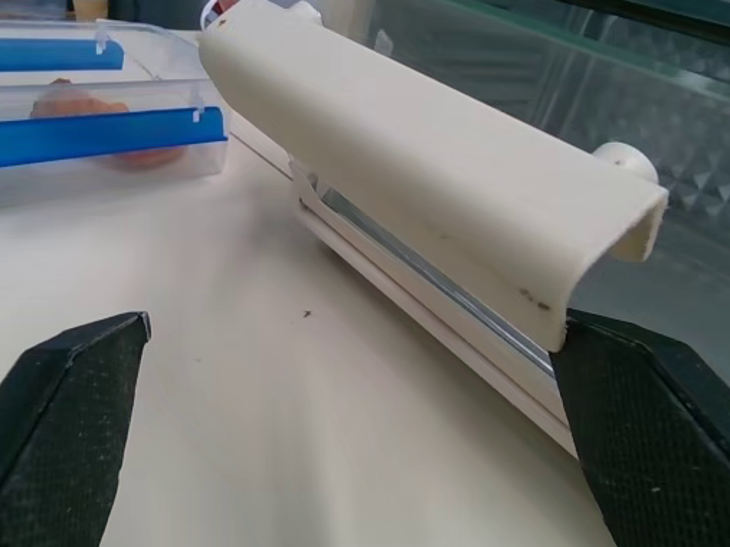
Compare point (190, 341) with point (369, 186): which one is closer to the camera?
Point (369, 186).
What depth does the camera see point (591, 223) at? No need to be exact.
8 cm.
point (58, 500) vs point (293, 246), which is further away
Point (293, 246).
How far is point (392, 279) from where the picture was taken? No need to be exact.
26 cm.
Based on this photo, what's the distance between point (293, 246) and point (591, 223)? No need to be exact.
25 cm.
